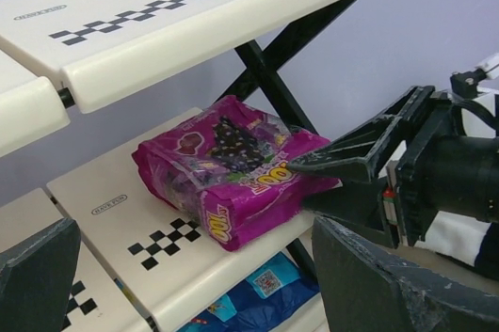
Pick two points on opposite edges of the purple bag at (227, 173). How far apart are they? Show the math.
Actual span ≈ 14.8 cm
Edges: (172, 205), (304, 130)
Span in pixels = sqrt((304 - 172)^2 + (205 - 130)^2) = 152 px
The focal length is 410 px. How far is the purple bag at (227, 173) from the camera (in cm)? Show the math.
Distance = focal length * actual span / span in pixels = 410 * 14.8 / 152 = 39.9 cm
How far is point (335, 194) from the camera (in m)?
0.353
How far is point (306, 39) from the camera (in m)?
0.385
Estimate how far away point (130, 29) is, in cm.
24.1
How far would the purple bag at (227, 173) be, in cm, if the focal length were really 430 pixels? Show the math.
Distance = focal length * actual span / span in pixels = 430 * 14.8 / 152 = 41.9 cm
